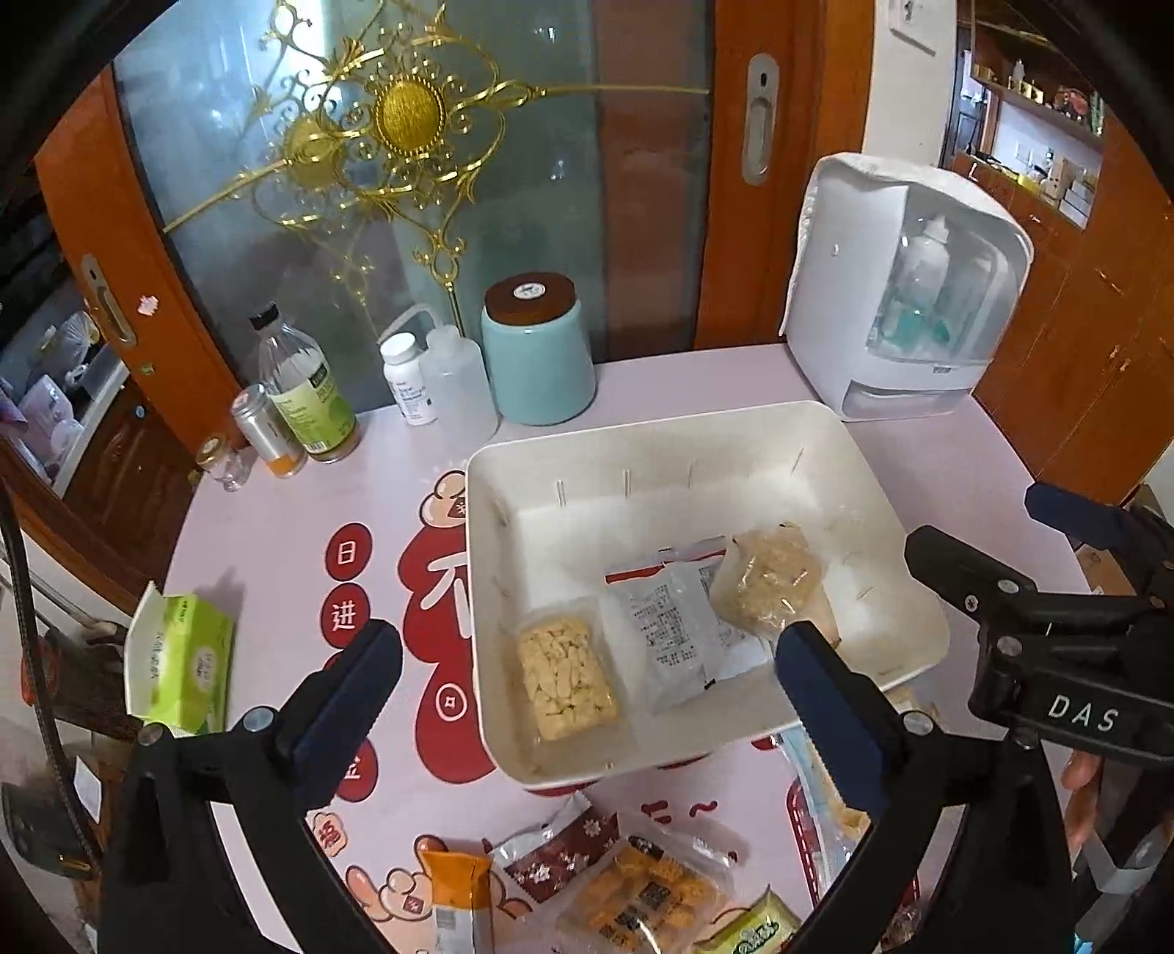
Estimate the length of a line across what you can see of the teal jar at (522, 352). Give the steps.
Real size ≈ 10.0 cm
Edges: (486, 360), (588, 339)
Size in pixels = √((588 − 486)² + (360 − 339)²) = 104 px
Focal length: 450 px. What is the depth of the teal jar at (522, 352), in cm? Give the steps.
Depth = focal length × real size / size in pixels = 450 × 10.0 / 104 = 43.3 cm
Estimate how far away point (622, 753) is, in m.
0.281
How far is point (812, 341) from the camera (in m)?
0.441
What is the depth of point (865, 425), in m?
0.453
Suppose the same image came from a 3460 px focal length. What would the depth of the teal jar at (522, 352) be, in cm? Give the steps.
Depth = focal length × real size / size in pixels = 3460 × 10.0 / 104 = 332.7 cm
